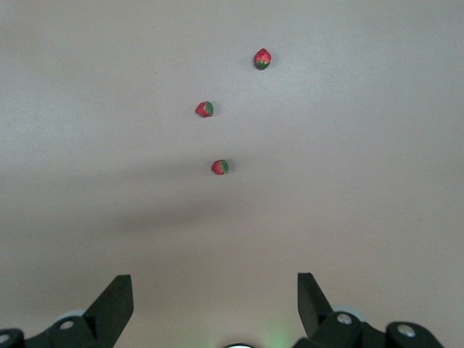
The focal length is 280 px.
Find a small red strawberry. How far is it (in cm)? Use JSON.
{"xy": [263, 56], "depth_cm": 53.7}
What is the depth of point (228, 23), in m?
0.554
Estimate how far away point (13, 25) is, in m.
0.564
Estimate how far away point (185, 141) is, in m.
0.605
